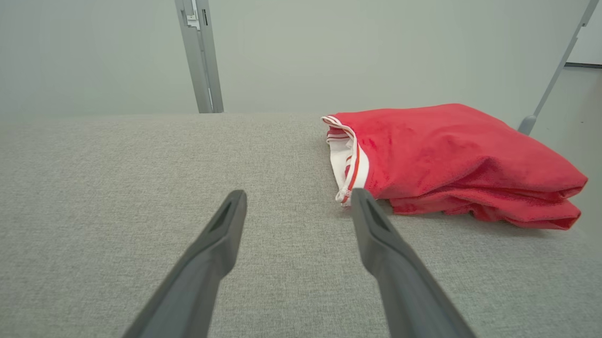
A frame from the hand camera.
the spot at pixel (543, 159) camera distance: 22.1 cm.
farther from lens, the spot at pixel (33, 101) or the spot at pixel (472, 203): The spot at pixel (33, 101).
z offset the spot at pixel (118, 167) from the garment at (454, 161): 6.3 cm.
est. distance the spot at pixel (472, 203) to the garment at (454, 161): 4.7 cm.
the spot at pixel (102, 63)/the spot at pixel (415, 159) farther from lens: The spot at pixel (102, 63).
